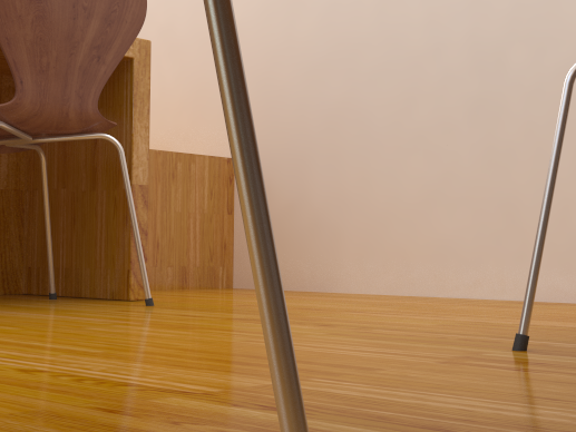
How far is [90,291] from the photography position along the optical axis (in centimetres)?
239

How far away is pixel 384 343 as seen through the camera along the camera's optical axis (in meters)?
1.25

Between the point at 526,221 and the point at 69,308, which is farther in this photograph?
the point at 526,221

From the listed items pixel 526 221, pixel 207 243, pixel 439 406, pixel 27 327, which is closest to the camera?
pixel 439 406

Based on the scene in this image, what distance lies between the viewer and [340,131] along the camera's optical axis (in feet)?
9.42

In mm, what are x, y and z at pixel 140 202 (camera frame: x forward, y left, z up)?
(2307, 337, 32)

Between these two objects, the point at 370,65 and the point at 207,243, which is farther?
the point at 207,243

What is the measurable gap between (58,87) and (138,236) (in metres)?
0.35

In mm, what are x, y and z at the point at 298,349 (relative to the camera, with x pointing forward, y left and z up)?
(1169, -12, -158)

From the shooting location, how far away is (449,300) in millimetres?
2458

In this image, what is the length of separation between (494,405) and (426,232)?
1.93 m

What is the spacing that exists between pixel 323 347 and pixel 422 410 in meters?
0.48

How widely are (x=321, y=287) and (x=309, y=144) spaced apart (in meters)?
0.43

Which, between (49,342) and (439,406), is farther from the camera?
(49,342)

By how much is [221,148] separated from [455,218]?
952 millimetres

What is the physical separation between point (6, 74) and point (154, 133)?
3.17 ft

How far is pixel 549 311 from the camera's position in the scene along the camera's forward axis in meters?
1.99

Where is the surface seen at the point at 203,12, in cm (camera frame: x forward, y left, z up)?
(332, 28, 68)

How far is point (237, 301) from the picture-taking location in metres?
2.33

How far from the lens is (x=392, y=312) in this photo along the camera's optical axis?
6.30 feet

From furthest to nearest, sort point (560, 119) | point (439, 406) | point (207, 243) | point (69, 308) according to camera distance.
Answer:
1. point (207, 243)
2. point (69, 308)
3. point (560, 119)
4. point (439, 406)

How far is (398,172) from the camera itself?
8.92 ft

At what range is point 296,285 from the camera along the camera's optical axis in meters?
2.97
